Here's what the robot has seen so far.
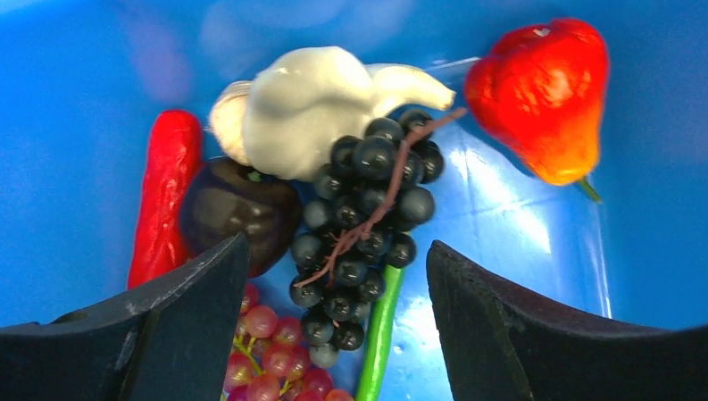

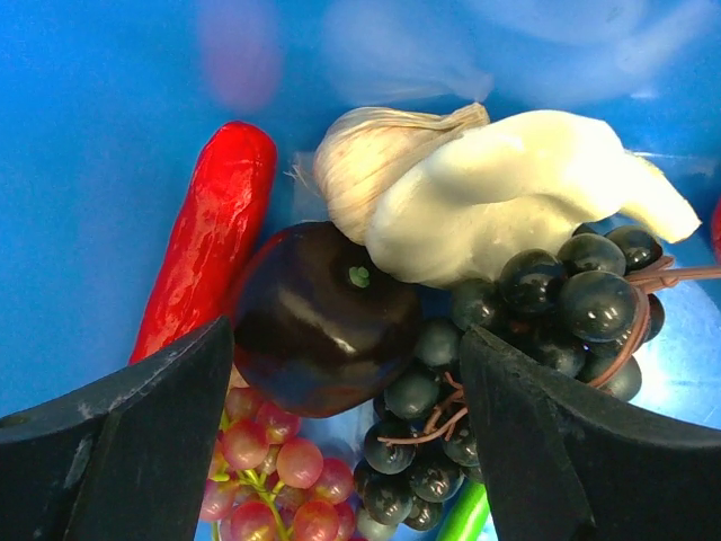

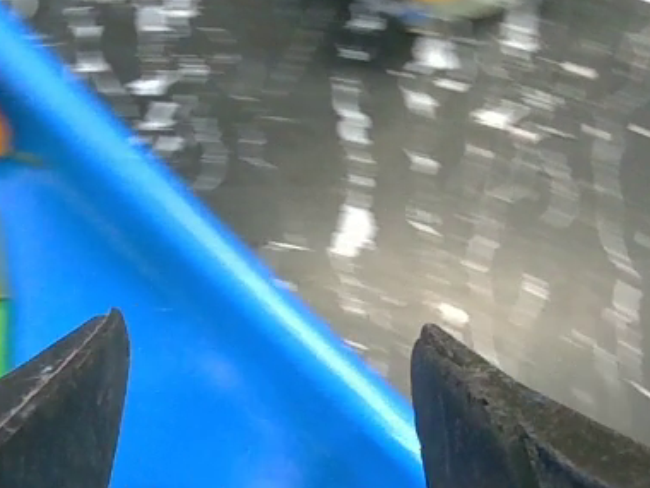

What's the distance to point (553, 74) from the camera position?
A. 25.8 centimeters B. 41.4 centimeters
B.
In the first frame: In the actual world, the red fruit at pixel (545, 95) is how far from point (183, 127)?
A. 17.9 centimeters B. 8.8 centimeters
A.
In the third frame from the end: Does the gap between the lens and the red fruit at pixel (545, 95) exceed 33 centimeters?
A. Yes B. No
B.
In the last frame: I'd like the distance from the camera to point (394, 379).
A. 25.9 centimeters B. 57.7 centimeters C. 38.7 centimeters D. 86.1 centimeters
C.
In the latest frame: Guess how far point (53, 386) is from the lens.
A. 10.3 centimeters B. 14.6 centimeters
A.
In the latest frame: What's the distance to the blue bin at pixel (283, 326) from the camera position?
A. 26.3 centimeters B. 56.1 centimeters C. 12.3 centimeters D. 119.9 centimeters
A.
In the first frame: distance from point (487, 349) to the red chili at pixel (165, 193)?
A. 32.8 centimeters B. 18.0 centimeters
B.
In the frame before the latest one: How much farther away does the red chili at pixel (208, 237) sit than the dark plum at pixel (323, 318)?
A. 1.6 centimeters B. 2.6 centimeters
B.
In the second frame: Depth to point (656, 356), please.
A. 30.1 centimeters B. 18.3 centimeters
B.
